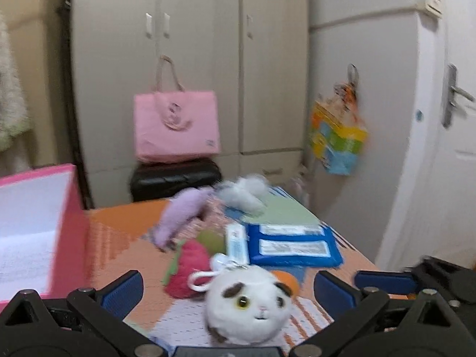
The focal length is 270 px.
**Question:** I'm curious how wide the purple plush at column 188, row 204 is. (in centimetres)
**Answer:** 3.5 centimetres.

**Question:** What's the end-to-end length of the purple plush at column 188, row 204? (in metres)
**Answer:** 0.099 metres.

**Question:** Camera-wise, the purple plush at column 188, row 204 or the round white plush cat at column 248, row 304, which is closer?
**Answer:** The round white plush cat.

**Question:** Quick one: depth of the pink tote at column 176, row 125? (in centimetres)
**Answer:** 96.0 centimetres.

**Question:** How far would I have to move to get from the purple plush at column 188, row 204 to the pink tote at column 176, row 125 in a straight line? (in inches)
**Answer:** 26.8 inches.

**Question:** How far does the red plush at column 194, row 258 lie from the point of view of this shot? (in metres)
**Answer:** 0.279 metres.

